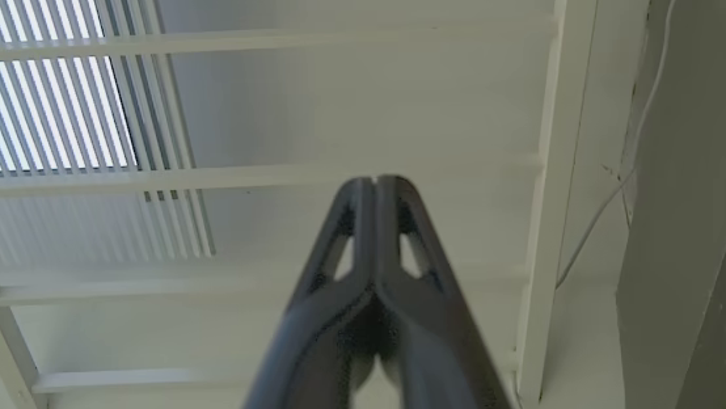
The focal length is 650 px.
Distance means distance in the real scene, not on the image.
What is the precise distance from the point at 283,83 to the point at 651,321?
692mm

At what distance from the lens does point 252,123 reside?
1107mm

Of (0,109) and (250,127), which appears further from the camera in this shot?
(250,127)

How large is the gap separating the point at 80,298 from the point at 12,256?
151 millimetres

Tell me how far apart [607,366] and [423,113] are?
21.35 inches

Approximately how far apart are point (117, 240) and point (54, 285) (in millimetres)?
118

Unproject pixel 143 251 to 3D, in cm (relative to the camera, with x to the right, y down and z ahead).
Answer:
(-37.2, 7.9, 109.6)

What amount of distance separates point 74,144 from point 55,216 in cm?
16.0

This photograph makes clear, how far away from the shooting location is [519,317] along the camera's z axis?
1066mm

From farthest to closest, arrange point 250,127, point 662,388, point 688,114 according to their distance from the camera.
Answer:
point 250,127
point 662,388
point 688,114

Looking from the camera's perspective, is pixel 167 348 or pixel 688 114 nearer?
pixel 688 114

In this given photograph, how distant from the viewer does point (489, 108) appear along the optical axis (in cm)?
110.2

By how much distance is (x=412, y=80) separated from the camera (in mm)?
1069

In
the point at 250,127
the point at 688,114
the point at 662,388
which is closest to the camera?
the point at 688,114

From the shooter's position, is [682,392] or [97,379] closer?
[682,392]

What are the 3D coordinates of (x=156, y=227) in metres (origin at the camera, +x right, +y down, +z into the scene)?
(-0.341, 0.038, 1.065)

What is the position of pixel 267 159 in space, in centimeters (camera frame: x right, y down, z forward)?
(-16.9, -8.1, 114.4)

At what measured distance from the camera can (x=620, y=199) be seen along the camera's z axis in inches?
45.24

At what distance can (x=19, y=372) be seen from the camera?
1.084m

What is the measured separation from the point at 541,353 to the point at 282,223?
1.659 feet

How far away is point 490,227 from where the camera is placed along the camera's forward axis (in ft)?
3.984

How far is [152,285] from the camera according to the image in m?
1.035

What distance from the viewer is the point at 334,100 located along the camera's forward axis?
1.085 metres
